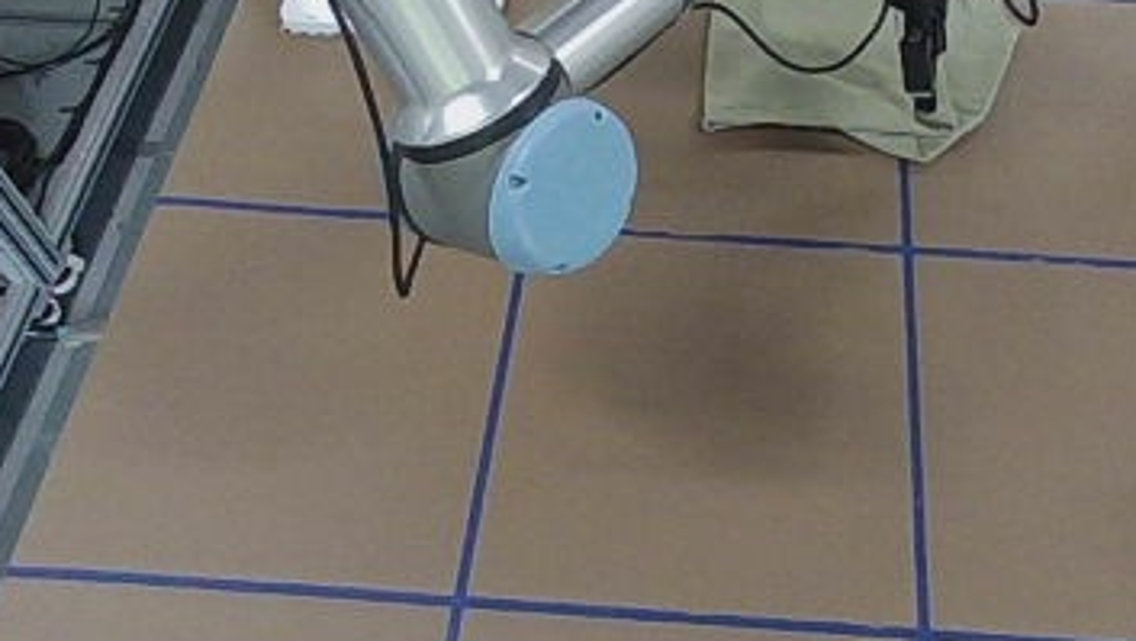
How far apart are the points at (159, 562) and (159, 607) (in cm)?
3.9
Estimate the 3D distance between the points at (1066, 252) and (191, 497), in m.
0.89
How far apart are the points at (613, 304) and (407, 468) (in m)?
0.26
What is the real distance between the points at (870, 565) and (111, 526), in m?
0.68
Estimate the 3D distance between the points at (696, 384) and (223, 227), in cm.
53.4
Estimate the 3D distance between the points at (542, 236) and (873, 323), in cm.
52.7
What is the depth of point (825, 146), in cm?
131.9
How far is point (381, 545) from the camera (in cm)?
105.4
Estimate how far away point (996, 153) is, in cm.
132.2
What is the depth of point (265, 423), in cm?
112.3
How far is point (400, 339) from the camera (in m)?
1.17
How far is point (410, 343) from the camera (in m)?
1.17
